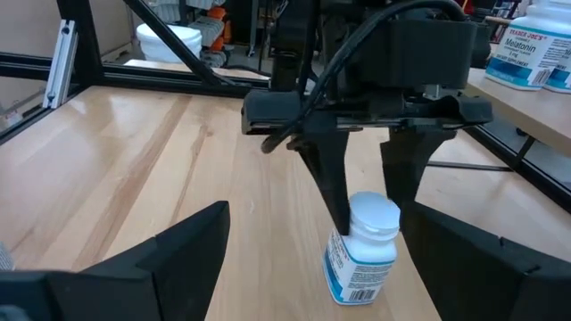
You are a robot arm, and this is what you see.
grip width for the white medicine bottle at (365,248) (cm) ... 4.8
the white medicine bottle at (365,248) z-depth (cm) ... 19.8
est. length of the white medicine bottle at (365,248) (cm) ... 9.0
